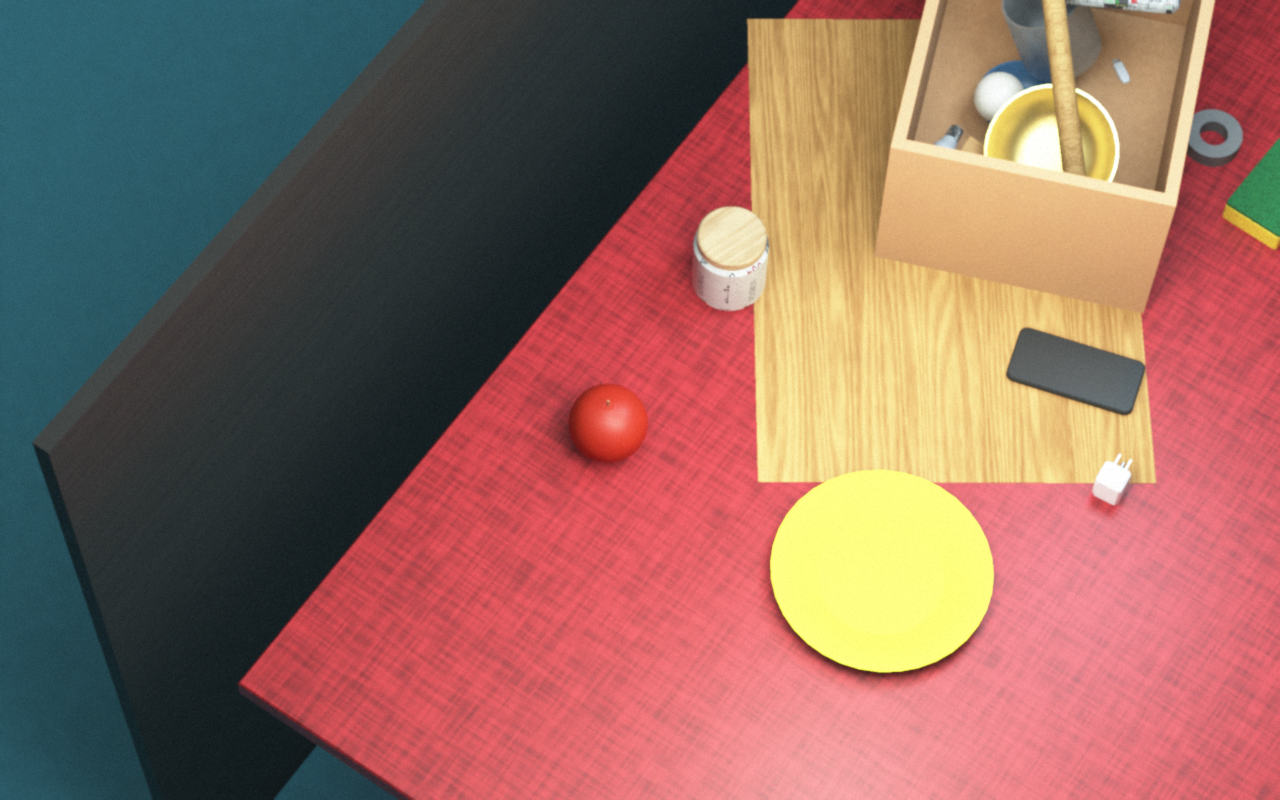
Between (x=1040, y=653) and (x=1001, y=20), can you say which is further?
(x=1001, y=20)

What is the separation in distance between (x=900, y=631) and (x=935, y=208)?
45.8cm

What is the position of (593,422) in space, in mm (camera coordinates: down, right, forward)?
(23, -49, 3303)

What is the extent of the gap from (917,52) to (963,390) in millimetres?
366

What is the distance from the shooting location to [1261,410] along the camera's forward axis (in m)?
3.402

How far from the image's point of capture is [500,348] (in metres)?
3.972

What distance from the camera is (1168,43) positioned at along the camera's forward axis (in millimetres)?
3624

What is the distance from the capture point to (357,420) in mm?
3665

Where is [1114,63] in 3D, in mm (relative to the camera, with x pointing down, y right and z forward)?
(-383, 540, 3604)

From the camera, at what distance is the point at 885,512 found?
131.12 inches

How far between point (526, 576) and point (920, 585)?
0.410m

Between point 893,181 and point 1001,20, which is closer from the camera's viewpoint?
point 893,181

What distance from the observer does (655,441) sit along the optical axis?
3.375 meters

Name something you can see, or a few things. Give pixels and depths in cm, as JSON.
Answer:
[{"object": "phone", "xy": [1075, 371], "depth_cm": 341.2}, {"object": "plate", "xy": [881, 571], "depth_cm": 330.1}]

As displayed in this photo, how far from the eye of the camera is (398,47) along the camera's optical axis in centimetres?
321.4

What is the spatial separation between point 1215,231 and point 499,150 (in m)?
0.808

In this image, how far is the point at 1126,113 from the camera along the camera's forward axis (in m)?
3.577

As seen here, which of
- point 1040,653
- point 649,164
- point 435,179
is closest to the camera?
point 1040,653
